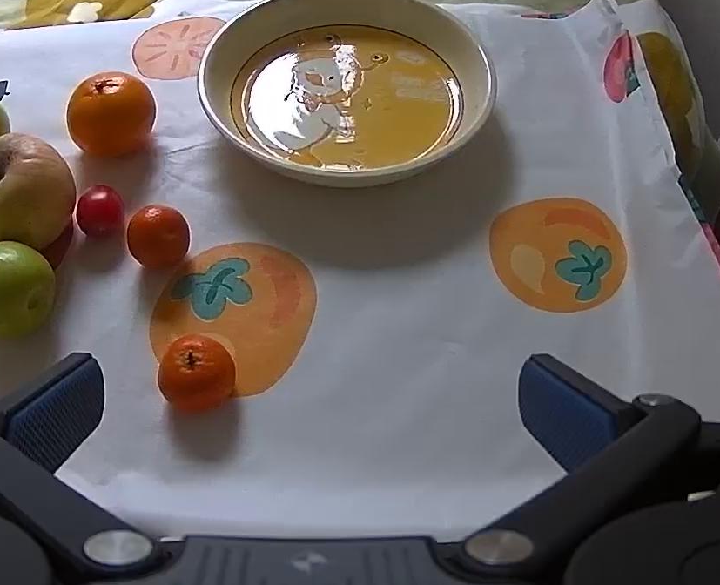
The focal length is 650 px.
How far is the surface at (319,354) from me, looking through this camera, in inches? Approx. 13.6 in.
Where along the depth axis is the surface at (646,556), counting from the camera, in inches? Approx. 2.3 in.
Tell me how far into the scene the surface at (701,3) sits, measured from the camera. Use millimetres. Approx. 944 mm.
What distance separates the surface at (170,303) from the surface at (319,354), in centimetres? Approx. 9.1 cm.
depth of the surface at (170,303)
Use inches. Approx. 14.1 in.
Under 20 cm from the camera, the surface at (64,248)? No.
